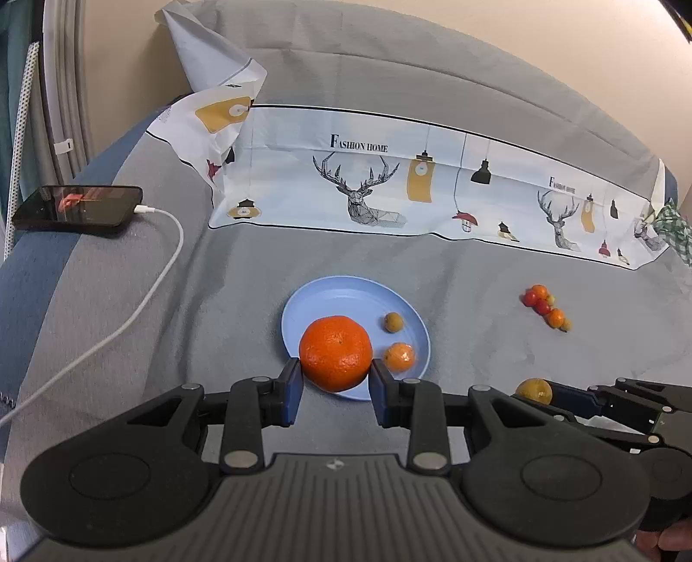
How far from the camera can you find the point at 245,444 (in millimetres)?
66

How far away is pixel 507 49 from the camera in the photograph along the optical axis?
1.924 feet

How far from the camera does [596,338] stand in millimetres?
523

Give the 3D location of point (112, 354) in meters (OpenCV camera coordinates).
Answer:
(-0.177, 0.051, 0.203)

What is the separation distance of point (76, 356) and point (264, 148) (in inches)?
22.10

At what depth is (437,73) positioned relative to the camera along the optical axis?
564 mm

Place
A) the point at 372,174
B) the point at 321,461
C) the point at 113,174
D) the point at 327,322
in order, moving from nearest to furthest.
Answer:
the point at 321,461
the point at 327,322
the point at 113,174
the point at 372,174

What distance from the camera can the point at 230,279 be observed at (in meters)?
0.452

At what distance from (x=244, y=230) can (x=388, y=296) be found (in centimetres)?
27.1

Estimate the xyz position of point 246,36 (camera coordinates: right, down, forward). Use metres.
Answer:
(-0.182, -0.504, 0.474)

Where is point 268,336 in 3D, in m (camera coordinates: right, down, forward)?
(-0.089, 0.061, 0.401)

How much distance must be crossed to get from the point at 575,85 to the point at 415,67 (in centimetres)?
58.8

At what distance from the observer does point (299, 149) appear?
63.1 centimetres

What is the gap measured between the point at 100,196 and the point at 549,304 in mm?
757

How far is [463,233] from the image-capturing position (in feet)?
2.180

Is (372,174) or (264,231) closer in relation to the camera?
(264,231)

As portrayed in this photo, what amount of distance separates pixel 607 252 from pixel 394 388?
3.755ft

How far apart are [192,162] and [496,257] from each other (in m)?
0.620

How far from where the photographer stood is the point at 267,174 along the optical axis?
2.131 feet

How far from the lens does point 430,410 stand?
0.083m

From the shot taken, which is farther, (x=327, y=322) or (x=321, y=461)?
(x=327, y=322)

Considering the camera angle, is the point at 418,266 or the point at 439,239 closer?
the point at 418,266

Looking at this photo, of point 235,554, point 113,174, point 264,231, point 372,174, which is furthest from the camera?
point 372,174
